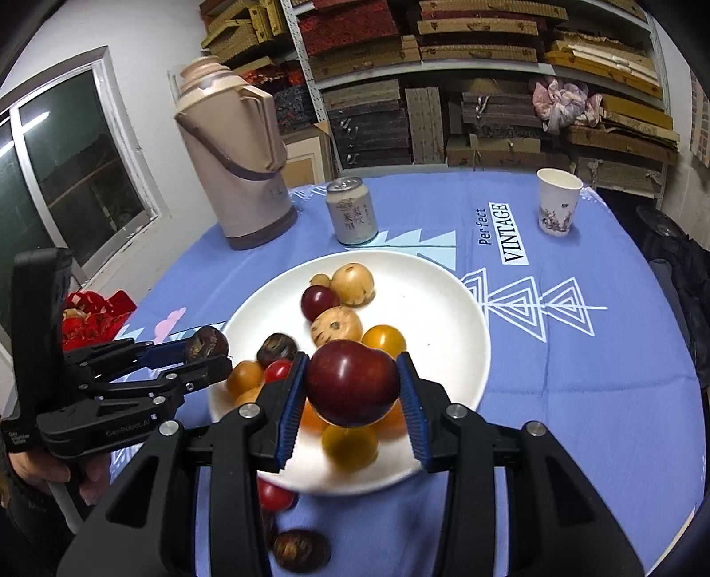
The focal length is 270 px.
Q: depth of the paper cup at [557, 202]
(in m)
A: Close to 0.276 metres.
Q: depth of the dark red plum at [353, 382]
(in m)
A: Close to 0.099 metres.
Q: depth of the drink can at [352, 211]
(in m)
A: Close to 0.366 metres.
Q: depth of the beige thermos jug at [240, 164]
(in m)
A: Close to 0.374 metres.
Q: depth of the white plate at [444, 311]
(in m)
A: Close to 0.251 metres.
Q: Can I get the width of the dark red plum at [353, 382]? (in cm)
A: It's about 3.8 centimetres across.
